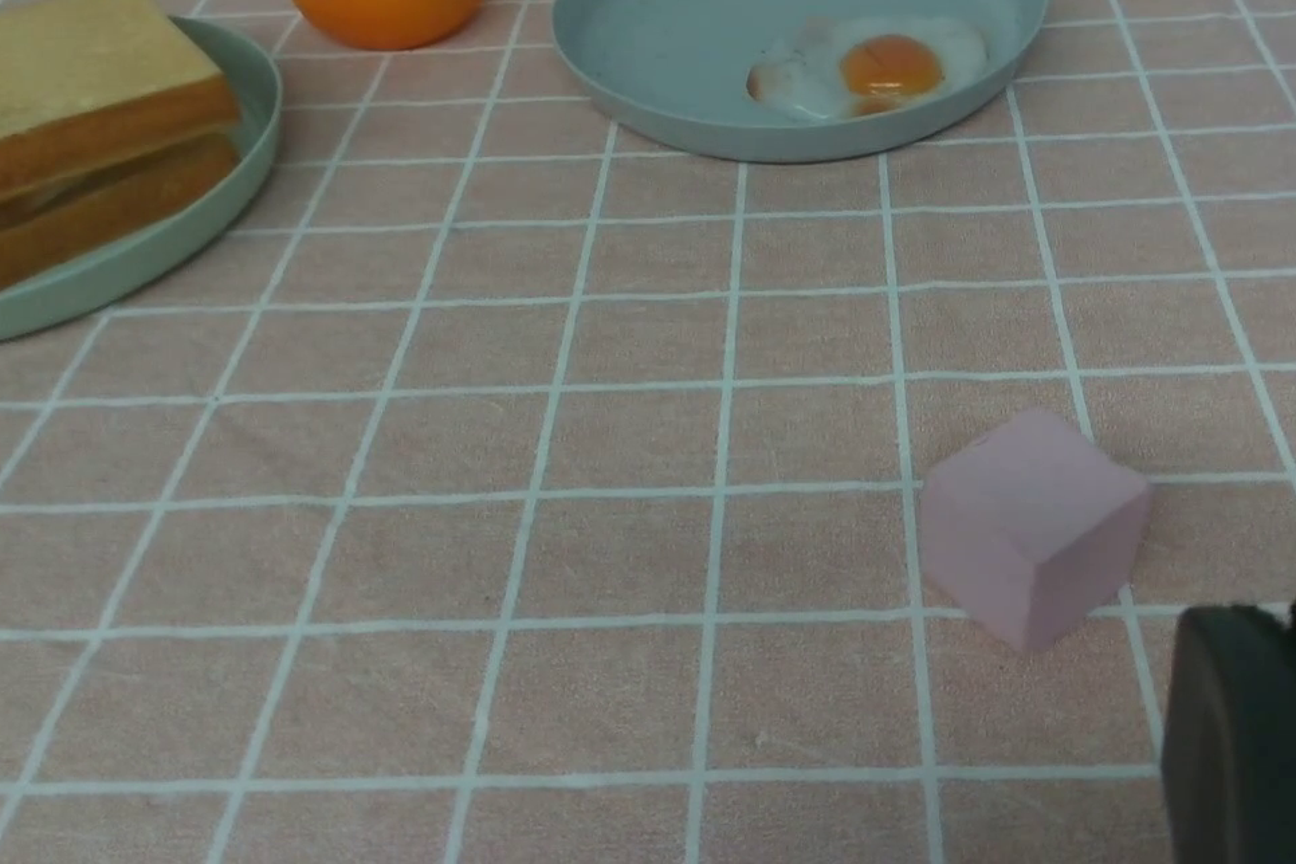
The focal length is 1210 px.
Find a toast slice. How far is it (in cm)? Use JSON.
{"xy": [62, 87], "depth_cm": 36.4}
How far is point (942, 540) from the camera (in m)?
0.270
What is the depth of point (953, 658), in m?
0.271
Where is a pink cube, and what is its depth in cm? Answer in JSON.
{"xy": [1035, 510], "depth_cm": 25.2}
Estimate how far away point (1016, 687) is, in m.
0.265
